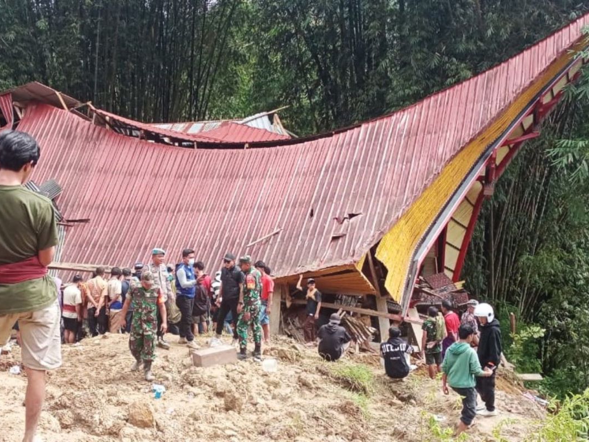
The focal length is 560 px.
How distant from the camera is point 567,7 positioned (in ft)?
42.3

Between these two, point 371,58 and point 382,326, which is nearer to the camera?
point 382,326

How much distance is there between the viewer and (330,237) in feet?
29.9

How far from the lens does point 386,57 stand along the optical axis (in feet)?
48.9

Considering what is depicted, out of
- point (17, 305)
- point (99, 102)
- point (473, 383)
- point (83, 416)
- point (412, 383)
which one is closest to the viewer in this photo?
point (17, 305)

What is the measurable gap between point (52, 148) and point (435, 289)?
859 centimetres

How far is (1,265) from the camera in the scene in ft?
8.77

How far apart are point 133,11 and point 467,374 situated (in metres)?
17.4

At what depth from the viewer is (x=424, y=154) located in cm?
994

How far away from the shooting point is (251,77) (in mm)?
21057

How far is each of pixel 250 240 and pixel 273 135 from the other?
247 inches

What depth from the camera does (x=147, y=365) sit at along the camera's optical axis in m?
5.08

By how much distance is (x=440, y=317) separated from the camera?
7.42 meters

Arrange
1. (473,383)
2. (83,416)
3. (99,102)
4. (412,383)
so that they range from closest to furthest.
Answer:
(83,416) → (473,383) → (412,383) → (99,102)

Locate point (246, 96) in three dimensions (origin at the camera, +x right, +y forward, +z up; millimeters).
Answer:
(-1973, 23040, 5090)

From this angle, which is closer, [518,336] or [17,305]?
[17,305]

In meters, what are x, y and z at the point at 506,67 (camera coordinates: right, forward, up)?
(3.85, 10.20, 2.79)

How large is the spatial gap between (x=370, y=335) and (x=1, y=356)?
215 inches

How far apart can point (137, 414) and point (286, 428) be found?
117cm

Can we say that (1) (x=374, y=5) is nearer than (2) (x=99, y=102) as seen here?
Yes

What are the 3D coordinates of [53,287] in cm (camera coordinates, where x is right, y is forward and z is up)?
(-123, 287, -34)

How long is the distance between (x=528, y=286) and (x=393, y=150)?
6249mm

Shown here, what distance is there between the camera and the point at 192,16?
1928 centimetres
